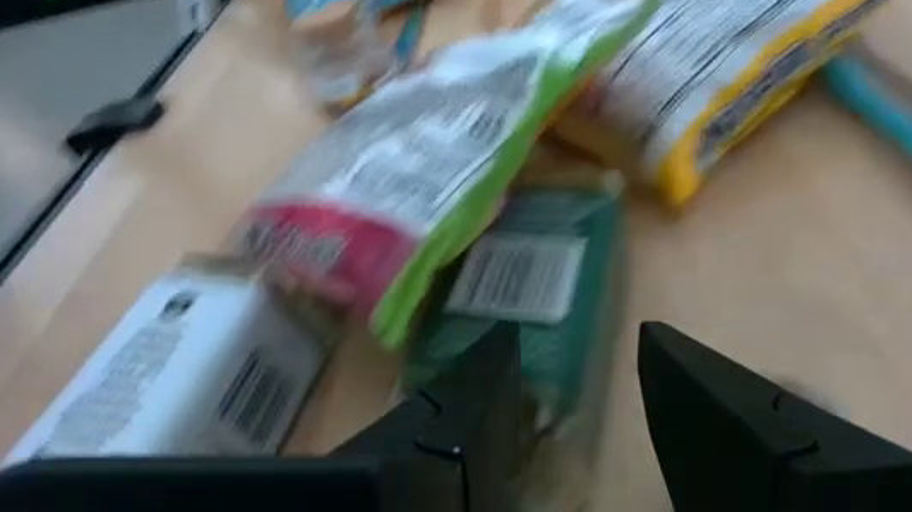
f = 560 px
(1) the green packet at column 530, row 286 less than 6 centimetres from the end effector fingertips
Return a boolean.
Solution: true
